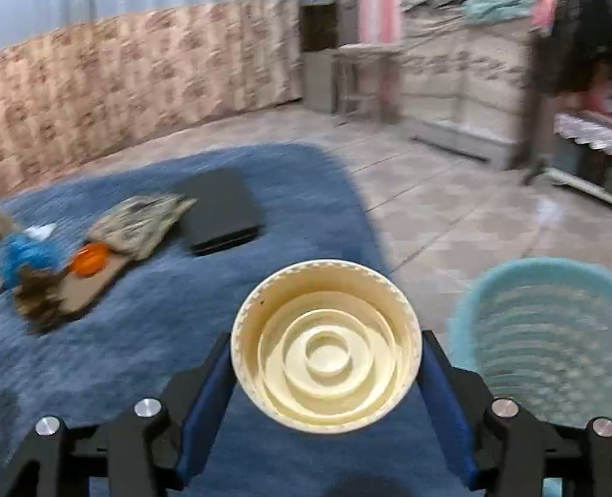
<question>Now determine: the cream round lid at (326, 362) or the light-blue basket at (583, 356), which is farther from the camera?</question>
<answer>the light-blue basket</answer>
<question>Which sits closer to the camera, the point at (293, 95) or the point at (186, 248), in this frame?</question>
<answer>the point at (186, 248)</answer>
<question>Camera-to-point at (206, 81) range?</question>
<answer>2.499 m</answer>
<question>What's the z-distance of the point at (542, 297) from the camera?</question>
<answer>0.305 m</answer>
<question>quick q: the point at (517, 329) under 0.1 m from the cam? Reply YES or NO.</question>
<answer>NO</answer>
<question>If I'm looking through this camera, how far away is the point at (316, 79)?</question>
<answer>2.713 m</answer>
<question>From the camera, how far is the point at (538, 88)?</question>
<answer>1.534 m</answer>
